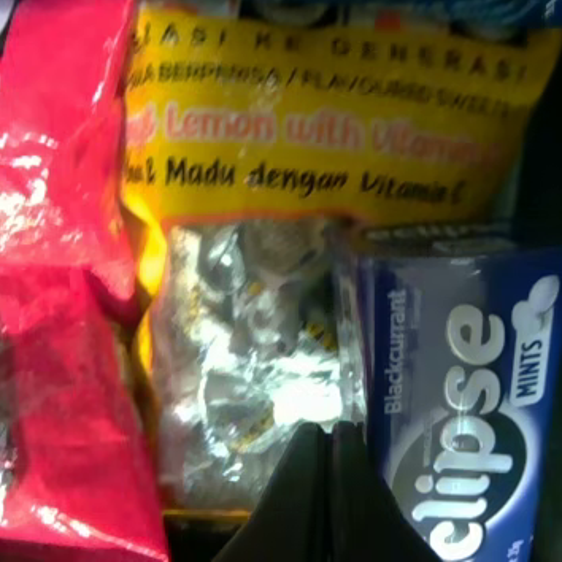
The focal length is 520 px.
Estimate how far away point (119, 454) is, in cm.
11.2
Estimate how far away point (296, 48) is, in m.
0.086
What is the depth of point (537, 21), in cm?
8.7
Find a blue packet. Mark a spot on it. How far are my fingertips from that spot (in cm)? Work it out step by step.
Where the fingertips would meet: at (318, 463), depth ≈ 9.5 cm
Blue packet: at (456, 297), depth ≈ 7.6 cm
Forward = object depth − fingertip depth = 7.6 − 9.5 = -1.9 cm
Right of the fingertips ≈ 2.0 cm
Down from the fingertips ≈ -3.1 cm
Straight-line distance = √(forward² + right² + down²) = √((-1.9)² + 2.0² + (-3.1)²) = 4.1 cm
